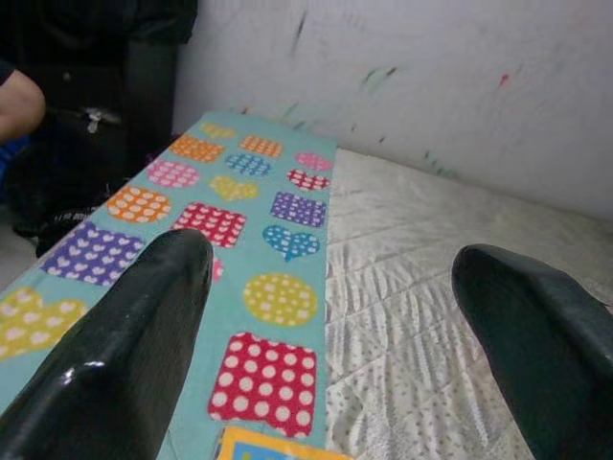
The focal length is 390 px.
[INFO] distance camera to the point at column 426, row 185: 132.9 centimeters
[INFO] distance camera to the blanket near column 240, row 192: 93.0 centimeters
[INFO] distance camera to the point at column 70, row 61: 100.5 centimeters
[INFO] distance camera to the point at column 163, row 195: 83.3 centimeters
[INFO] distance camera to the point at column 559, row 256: 111.9 centimeters
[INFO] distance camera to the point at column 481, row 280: 9.2 centimeters
